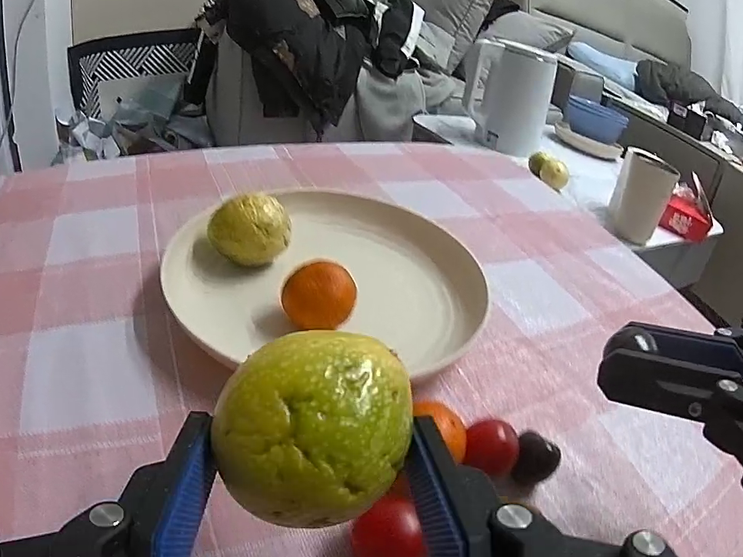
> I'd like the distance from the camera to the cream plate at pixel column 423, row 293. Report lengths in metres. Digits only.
0.307
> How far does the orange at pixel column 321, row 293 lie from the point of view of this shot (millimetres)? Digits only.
249
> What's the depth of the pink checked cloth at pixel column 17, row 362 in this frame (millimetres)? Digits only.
229
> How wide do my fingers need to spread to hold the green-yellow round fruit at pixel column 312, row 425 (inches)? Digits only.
1.9
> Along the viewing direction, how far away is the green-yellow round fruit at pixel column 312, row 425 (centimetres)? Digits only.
9.9
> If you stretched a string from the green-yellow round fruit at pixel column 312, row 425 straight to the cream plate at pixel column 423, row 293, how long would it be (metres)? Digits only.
0.223
